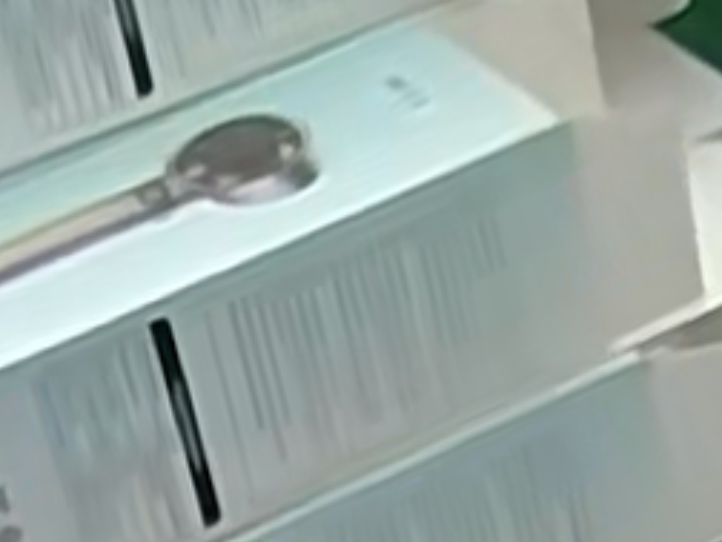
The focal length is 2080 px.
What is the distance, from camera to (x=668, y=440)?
18.09 inches

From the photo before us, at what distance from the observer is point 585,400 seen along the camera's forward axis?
0.445 m

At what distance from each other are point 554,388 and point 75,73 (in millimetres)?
119

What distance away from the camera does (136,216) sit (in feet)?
1.342

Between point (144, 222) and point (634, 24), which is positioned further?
point (634, 24)

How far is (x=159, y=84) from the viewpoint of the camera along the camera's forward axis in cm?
43.7

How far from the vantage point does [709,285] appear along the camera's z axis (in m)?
0.450

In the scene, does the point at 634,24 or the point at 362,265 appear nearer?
the point at 362,265

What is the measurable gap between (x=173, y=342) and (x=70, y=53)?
65 millimetres

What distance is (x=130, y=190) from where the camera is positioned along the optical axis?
1.356 feet

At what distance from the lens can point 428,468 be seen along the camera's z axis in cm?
43.2

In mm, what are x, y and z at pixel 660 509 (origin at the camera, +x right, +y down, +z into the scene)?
(67, 53, 464)

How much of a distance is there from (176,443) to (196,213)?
45 millimetres

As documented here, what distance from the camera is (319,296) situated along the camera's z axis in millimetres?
403

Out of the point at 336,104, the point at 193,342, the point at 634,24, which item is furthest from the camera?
the point at 634,24

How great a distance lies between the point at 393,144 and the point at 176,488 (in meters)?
0.080

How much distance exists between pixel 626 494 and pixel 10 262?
0.485 ft

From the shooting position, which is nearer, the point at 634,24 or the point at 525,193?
the point at 525,193

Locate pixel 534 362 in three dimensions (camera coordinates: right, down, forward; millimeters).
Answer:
(36, 19, 433)

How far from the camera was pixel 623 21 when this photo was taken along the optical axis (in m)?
0.556

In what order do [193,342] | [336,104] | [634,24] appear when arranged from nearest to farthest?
[193,342], [336,104], [634,24]

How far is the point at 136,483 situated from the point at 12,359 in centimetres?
3.7

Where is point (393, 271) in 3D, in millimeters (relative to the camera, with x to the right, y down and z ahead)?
(6, 0, 408)
